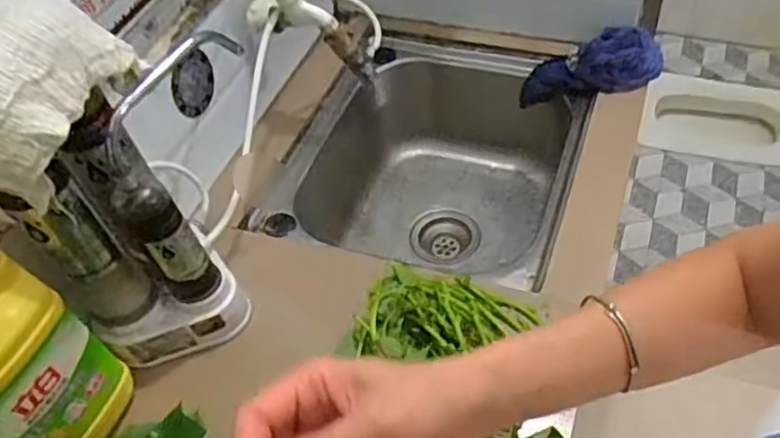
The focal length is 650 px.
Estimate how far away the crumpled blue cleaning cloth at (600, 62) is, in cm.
91.5
